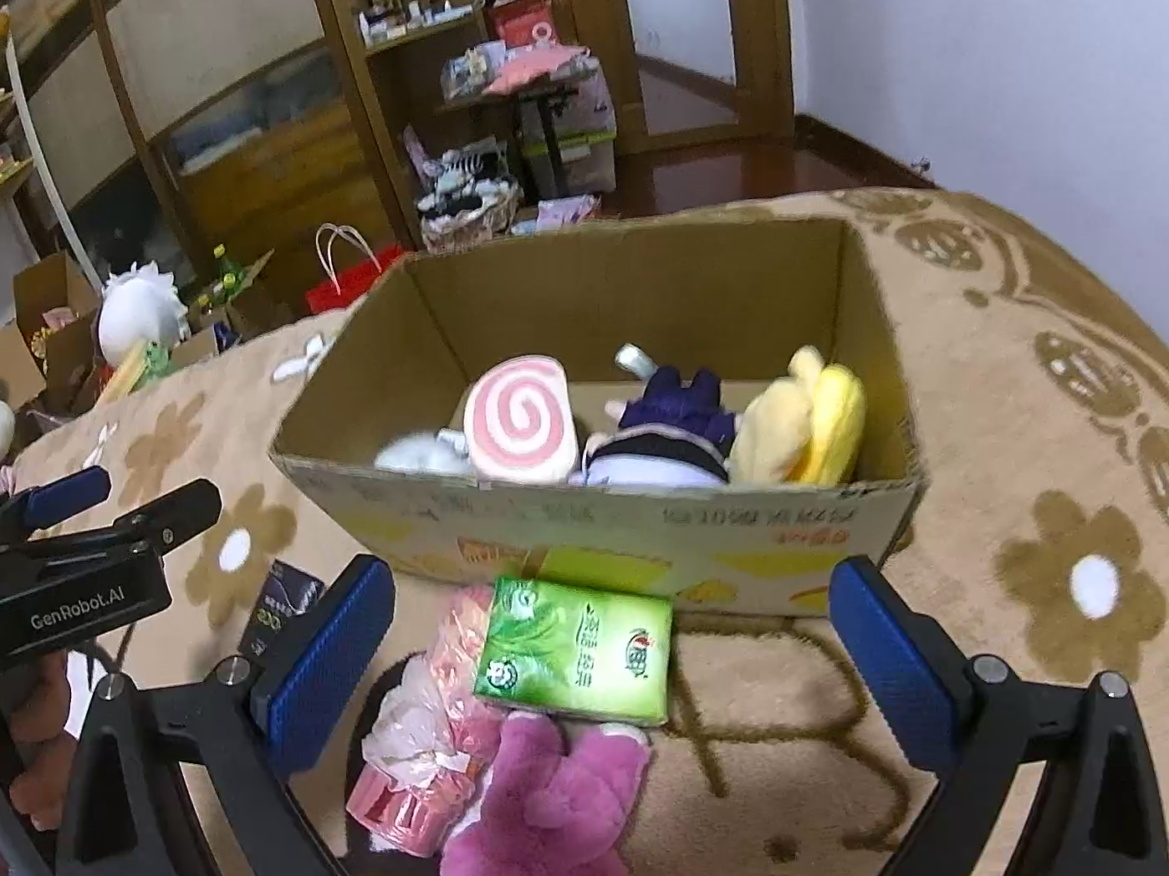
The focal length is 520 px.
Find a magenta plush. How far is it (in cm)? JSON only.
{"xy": [548, 827], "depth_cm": 13.0}
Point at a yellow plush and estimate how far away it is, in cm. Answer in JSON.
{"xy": [807, 417], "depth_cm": 14.4}
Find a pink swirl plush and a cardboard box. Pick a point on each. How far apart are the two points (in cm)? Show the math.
Pink swirl plush: pixel (518, 419), depth ≈ 24.0 cm
Cardboard box: pixel (615, 526), depth ≈ 15.7 cm
Offset across the image ≈ 5.5 cm
Depth offset = 24.0 - 15.7 = 8.3 cm
Total distance = √(offset across the image² + depth offset²) = √(5.5² + 8.3²) = 10.0 cm
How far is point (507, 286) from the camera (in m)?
0.271
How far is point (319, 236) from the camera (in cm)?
128.1
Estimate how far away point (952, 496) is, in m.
0.221
